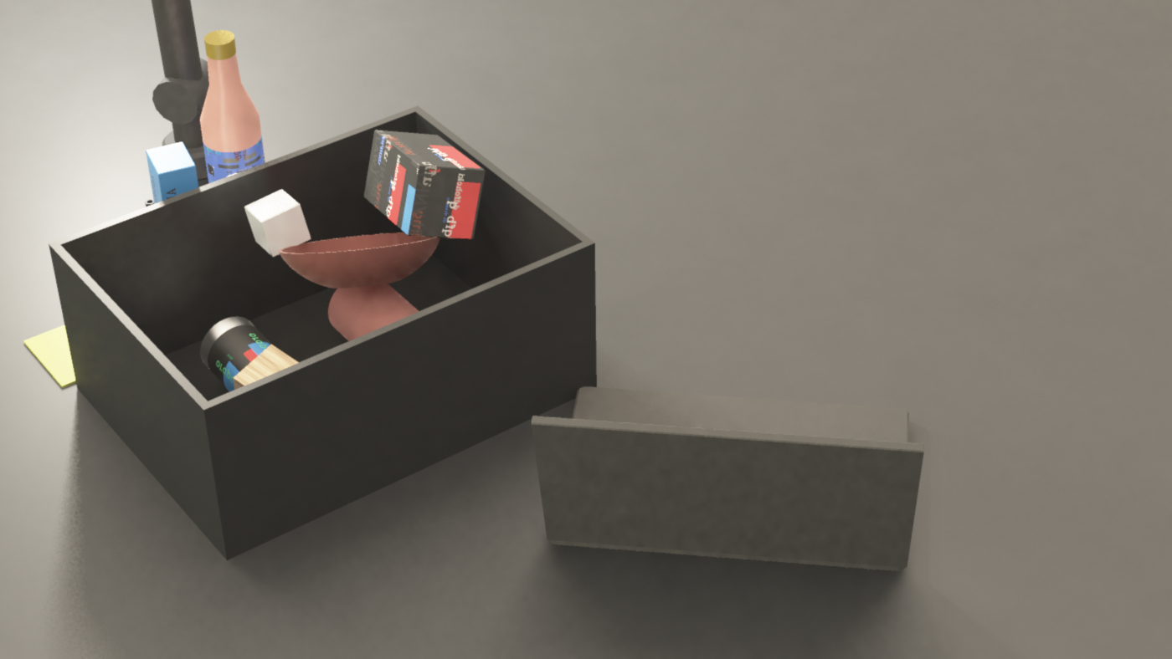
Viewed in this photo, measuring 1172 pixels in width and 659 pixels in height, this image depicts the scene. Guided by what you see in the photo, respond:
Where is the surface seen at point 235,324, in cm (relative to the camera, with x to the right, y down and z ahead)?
(-32.9, -0.4, 203.7)

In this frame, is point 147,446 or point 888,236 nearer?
point 147,446

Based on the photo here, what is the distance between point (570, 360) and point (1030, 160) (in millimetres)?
651

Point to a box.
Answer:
(424,185)

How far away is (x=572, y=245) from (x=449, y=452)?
0.222 metres

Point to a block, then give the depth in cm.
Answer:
(277, 222), 204.3 cm

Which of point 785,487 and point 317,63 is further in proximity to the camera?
point 317,63

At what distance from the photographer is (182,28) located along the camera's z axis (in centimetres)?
227.9

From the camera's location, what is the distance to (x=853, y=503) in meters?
1.787

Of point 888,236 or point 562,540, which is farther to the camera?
point 888,236

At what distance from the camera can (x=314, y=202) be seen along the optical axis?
2142mm

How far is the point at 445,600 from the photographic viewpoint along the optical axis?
185.2 centimetres

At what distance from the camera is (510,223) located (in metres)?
2.084

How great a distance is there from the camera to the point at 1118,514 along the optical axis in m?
1.928

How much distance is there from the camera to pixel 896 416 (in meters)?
2.021

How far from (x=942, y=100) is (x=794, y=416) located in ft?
2.033

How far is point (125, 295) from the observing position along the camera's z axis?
205.9cm

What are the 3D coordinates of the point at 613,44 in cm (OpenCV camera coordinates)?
(3.3, -34.2, 260.3)

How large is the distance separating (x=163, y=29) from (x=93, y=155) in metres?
0.214
